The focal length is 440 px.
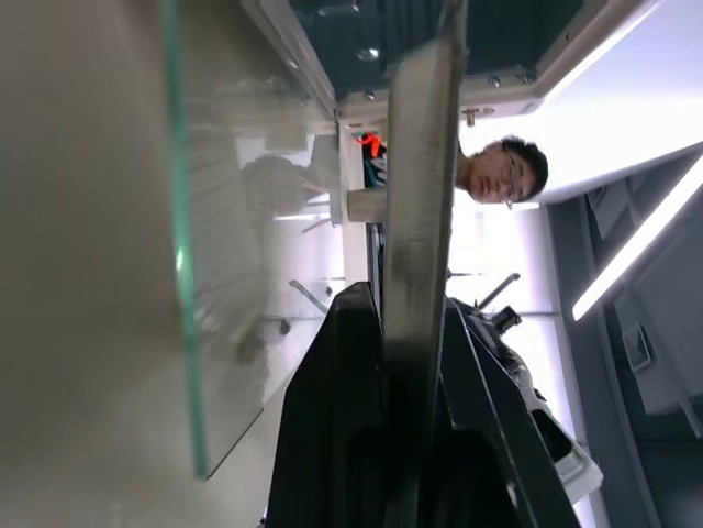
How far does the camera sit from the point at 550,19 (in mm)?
296

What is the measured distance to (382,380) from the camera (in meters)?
0.063

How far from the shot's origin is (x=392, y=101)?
6.1cm

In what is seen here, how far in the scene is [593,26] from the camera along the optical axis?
0.832ft

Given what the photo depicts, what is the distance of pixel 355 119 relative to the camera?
0.380m

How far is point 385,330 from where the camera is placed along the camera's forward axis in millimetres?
63

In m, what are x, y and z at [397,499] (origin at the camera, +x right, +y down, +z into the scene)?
(0.007, 0.034, 0.062)

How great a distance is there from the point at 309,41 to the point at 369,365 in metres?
0.253

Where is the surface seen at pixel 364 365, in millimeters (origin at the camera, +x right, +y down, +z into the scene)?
(2, 15, 66)

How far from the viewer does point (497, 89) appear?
33.0cm

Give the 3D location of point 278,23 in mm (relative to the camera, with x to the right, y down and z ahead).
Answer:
(-37, -123, 218)

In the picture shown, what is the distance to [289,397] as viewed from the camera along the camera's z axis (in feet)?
0.214

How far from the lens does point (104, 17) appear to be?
0.115 m
